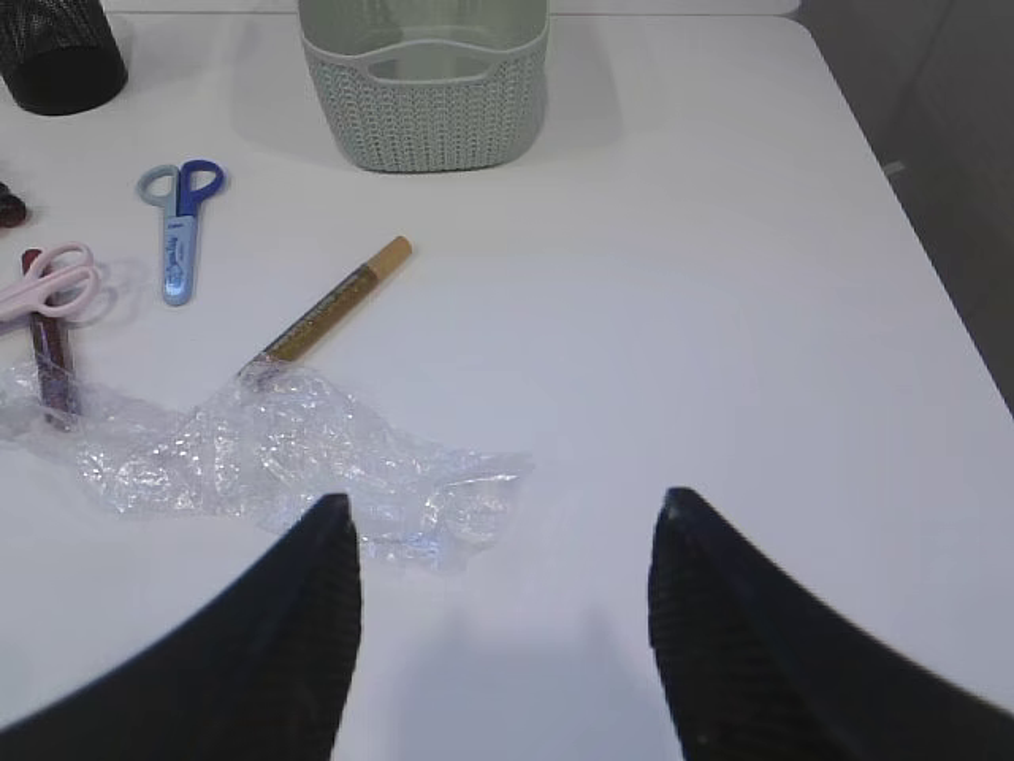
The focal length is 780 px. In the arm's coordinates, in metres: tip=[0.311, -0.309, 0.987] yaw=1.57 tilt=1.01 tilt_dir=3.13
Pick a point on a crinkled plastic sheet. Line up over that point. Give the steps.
Crinkled plastic sheet: pixel (279, 439)
Going straight down, the gripper lands at: (483, 728)
Gap right in the picture ≈ -0.103 m
Gap up in the picture ≈ 0.135 m
Picture right, in the arm's axes = (cos(yaw), sin(yaw)) = (cos(1.57), sin(1.57)) = (0.001, 1.000)
Picture up, in the arm's axes = (-sin(yaw), cos(yaw)) = (-1.000, 0.001)
Move = gap right · picture right + gap up · picture up = -0.103 · (0.001, 1.000) + 0.135 · (-1.000, 0.001) = (-0.135, -0.103) m
Target = tip + move = (0.311, -0.309) + (-0.135, -0.103) = (0.176, -0.412) m
Distance to move = √((-0.135)² + (-0.103)²) = 0.170 m
Lined up already (within 0.02 m)? 0.170 ≥ 0.02, so no
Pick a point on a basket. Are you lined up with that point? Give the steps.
Basket: pixel (431, 86)
Going straight down, the gripper lands at: (483, 728)
Gap right in the picture ≈ -0.032 m
Gap up in the picture ≈ 0.338 m
Picture right, in the arm's axes = (cos(yaw), sin(yaw)) = (cos(1.57), sin(1.57)) = (0.001, 1.000)
Picture up, in the arm's axes = (-sin(yaw), cos(yaw)) = (-1.000, 0.001)
Move = gap right · picture right + gap up · picture up = -0.032 · (0.001, 1.000) + 0.338 · (-1.000, 0.001) = (-0.338, -0.032) m
Target = tip + move = (0.311, -0.309) + (-0.338, -0.032) = (-0.027, -0.341) m
Distance to move = √((-0.338)² + (-0.032)²) = 0.340 m
Lined up (within 0.02 m)? 0.340 ≥ 0.02, so no
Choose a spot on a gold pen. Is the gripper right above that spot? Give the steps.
Gold pen: pixel (357, 286)
Going straight down, the gripper lands at: (483, 728)
Gap right in the picture ≈ -0.073 m
Gap up in the picture ≈ 0.232 m
Picture right, in the arm's axes = (cos(yaw), sin(yaw)) = (cos(1.57), sin(1.57)) = (0.001, 1.000)
Picture up, in the arm's axes = (-sin(yaw), cos(yaw)) = (-1.000, 0.001)
Move = gap right · picture right + gap up · picture up = -0.073 · (0.001, 1.000) + 0.232 · (-1.000, 0.001) = (-0.232, -0.073) m
Target = tip + move = (0.311, -0.309) + (-0.232, -0.073) = (0.079, -0.382) m
Distance to move = √((-0.232)² + (-0.073)²) = 0.243 m
Lined up (within 0.02 m)? 0.243 ≥ 0.02, so no
